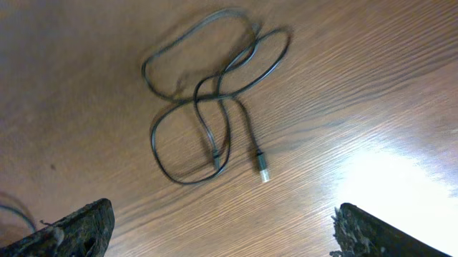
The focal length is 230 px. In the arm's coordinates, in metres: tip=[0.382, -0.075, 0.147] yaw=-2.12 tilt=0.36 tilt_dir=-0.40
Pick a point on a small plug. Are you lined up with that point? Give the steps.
Small plug: pixel (260, 154)
Spot straight below the gripper: (235, 151)
Offset right in the picture ≈ 0.026 m
Offset up in the picture ≈ -0.003 m
Picture right, in the arm's axes = (cos(yaw), sin(yaw)) = (cos(-2.12), sin(-2.12)) = (-0.522, -0.853)
Picture up, in the arm's axes = (-sin(yaw), cos(yaw)) = (0.853, -0.522)
Move = offset right × picture right + offset up × picture up = 0.026 × (-0.522, -0.853) + (-0.003) × (0.853, -0.522) = (-0.016, -0.021) m
Target = tip + move = (0.382, -0.075) + (-0.016, -0.021) = (0.366, -0.096) m
Length of the move = √((-0.016)² + (-0.021)²) = 0.026 m
Lined up (within 0.02 m)? 0.026 ≥ 0.02, so no
